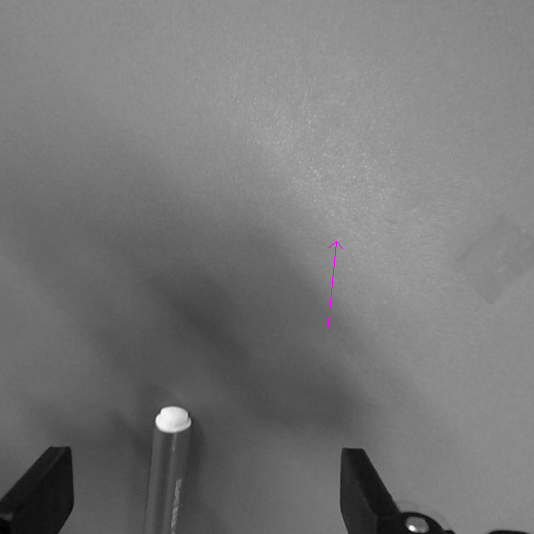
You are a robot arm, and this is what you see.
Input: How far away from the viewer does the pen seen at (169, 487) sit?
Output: ~19.1 centimeters
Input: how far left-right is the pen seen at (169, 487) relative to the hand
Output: left by 1.8 centimeters
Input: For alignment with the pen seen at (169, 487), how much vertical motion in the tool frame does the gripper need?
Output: down by 2.5 centimeters
